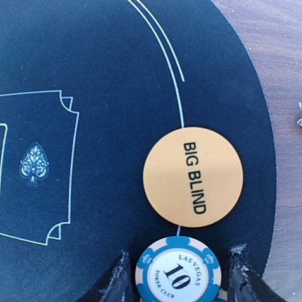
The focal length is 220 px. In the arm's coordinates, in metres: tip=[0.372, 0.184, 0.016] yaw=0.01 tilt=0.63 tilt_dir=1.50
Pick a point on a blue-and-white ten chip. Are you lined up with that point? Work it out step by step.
Blue-and-white ten chip: pixel (178, 262)
Going straight down, the gripper lands at: (179, 265)
Error right in the image ≈ -0.001 m
Error up in the image ≈ 0.003 m
Image right, in the arm's axes = (cos(yaw), sin(yaw)) = (cos(0.01), sin(0.01)) = (1.000, 0.010)
Image up, in the arm's axes = (-sin(yaw), cos(yaw)) = (-0.010, 1.000)
Move = error right × image right + error up × image up = -0.001 × (1.000, 0.010) + 0.003 × (-0.010, 1.000) = (-0.001, 0.003) m
Goal = tip + move = (0.372, 0.184) + (-0.001, 0.003) = (0.371, 0.187) m
Distance to move = √((-0.001)² + 0.003²) = 0.003 m
Lined up (within 0.02 m)? 0.003 < 0.02, so yes
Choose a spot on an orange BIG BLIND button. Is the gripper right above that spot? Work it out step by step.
Orange BIG BLIND button: pixel (192, 176)
Going straight down, the gripper lands at: (179, 265)
Error right in the image ≈ 0.006 m
Error up in the image ≈ 0.042 m
Image right, in the arm's axes = (cos(yaw), sin(yaw)) = (cos(0.01), sin(0.01)) = (1.000, 0.010)
Image up, in the arm's axes = (-sin(yaw), cos(yaw)) = (-0.010, 1.000)
Move = error right × image right + error up × image up = 0.006 × (1.000, 0.010) + 0.042 × (-0.010, 1.000) = (0.006, 0.042) m
Goal = tip + move = (0.372, 0.184) + (0.006, 0.042) = (0.378, 0.226) m
Distance to move = √(0.006² + 0.042²) = 0.042 m
Lined up (within 0.02 m)? 0.042 ≥ 0.02, so no
